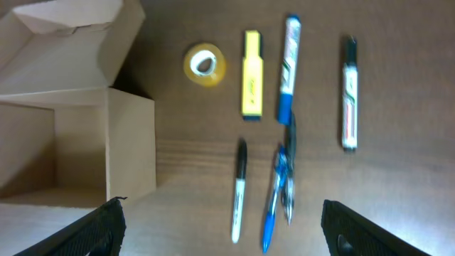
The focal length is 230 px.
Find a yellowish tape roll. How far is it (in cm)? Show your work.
Position in the image: (204, 52)
Edge pixels: (183, 65), (225, 65)
Span in pixels = 225 - 183 = 42 px
Actual span ≈ 5.8 cm
Depth = focal length * actual span / span in pixels = 230 * 5.8 / 42 = 31.8 cm
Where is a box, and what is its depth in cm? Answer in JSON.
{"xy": [78, 124], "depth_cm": 37.9}
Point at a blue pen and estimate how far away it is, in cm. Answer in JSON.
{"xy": [281, 158], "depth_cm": 30.0}
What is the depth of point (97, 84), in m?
0.264
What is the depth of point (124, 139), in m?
0.282
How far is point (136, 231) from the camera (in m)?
0.353
